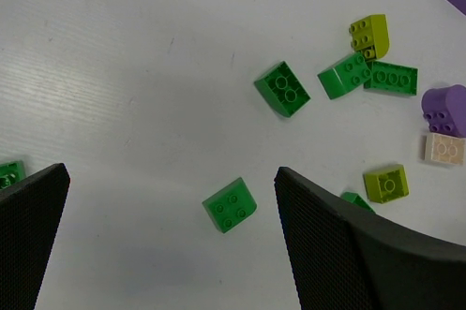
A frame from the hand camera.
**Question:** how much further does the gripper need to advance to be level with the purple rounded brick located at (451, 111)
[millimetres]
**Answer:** 191 millimetres in the pointing direction.

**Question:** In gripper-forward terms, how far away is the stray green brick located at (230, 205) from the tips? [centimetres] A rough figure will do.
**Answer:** Roughly 8 centimetres ahead of the tips.

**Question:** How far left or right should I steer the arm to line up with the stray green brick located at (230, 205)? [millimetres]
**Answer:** 48 millimetres right.

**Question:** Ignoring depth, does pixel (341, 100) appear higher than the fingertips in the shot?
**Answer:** Yes.

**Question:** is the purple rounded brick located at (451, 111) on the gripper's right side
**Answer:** yes

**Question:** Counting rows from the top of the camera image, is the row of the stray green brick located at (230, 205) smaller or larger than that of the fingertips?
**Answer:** The row number is larger for the stray green brick located at (230, 205).

